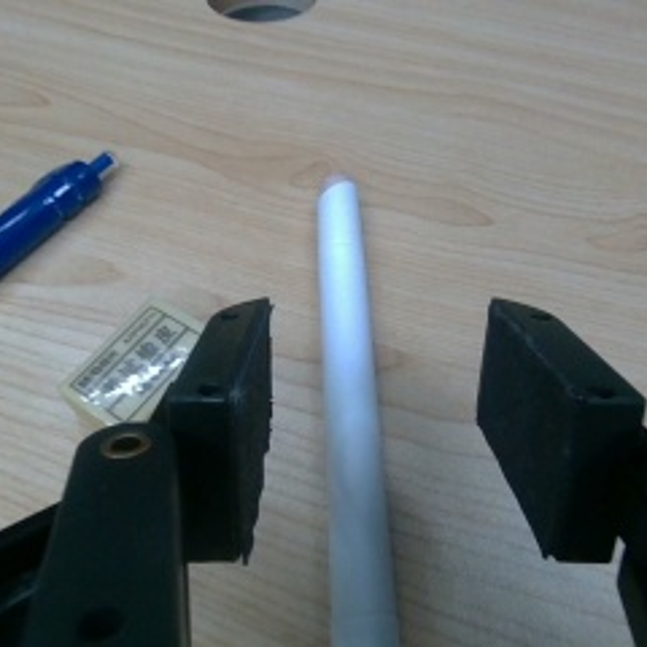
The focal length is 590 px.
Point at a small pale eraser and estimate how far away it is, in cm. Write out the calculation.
Pixel: (111, 389)
Opposite edges: (86, 417), (192, 318)
Size in the image = sqrt((192 - 86)^2 + (417 - 318)^2) = 145 px
Actual size: about 3.3 cm
Depth = focal length * actual size / size in the image = 590 * 3.3 / 145 = 13.4 cm
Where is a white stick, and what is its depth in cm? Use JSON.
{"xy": [362, 599], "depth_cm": 10.9}
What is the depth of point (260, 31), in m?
0.243
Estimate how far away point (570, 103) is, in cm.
21.6
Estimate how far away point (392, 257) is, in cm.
17.1
